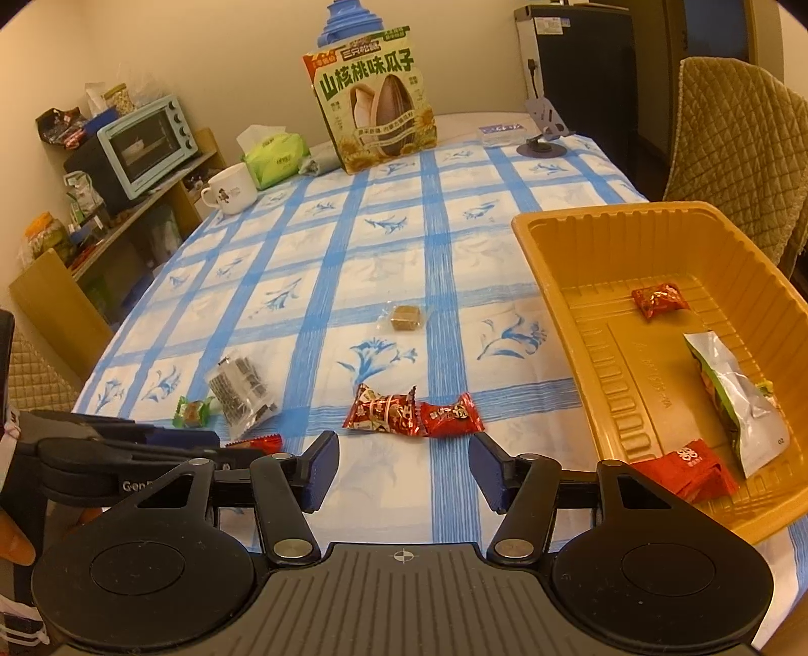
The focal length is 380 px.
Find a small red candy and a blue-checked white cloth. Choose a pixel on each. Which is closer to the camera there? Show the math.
Small red candy: at (461, 418), depth: about 23.5 cm
Blue-checked white cloth: at (290, 281), depth: about 42.5 cm
Depths: 23.5 < 42.5
Closer to the camera: small red candy
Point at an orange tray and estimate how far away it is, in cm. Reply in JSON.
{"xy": [644, 397], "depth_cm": 22.2}
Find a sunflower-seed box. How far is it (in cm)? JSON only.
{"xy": [366, 80], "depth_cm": 52.7}
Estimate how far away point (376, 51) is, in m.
0.49
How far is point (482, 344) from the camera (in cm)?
29.0
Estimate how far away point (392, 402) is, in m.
0.25
